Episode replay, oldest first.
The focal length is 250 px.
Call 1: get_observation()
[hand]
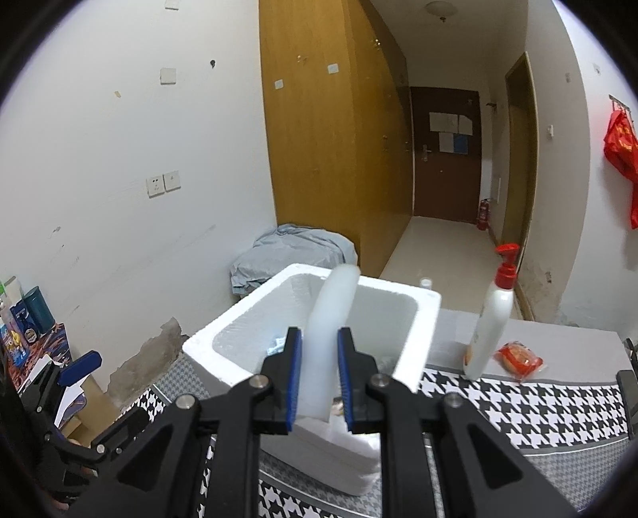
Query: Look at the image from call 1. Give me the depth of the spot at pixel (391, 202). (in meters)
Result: 2.12 metres
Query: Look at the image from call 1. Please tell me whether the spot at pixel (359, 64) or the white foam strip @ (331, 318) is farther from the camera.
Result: the spot at pixel (359, 64)
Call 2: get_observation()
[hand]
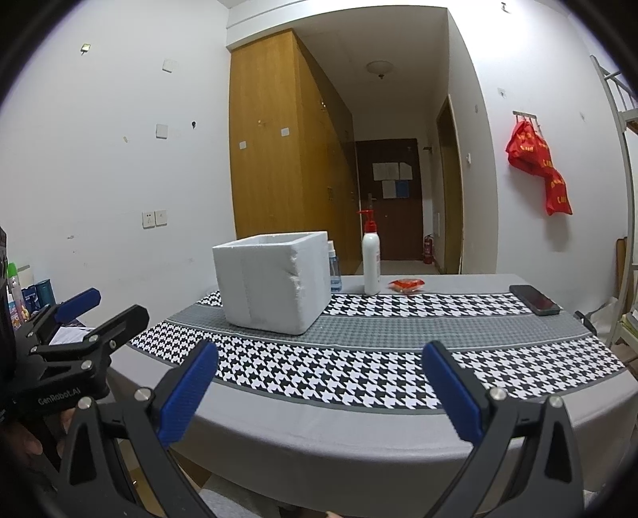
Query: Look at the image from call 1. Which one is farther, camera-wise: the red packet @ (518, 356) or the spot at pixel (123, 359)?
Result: the spot at pixel (123, 359)
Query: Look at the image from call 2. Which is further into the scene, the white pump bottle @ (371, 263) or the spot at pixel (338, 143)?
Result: the spot at pixel (338, 143)
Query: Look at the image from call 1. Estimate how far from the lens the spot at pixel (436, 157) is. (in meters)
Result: 3.02 metres
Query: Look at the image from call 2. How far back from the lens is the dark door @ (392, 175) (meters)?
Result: 3.69 metres
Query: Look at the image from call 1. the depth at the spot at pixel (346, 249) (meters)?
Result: 1.38 metres
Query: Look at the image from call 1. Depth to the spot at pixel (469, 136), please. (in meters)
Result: 2.61 metres
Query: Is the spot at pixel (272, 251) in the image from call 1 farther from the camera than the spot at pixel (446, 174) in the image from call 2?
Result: no
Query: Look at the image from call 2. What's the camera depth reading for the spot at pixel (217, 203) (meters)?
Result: 1.62 metres
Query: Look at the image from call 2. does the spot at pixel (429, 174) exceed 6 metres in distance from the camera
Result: no
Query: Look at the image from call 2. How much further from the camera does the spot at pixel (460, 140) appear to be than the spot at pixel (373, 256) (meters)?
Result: 1.12 metres
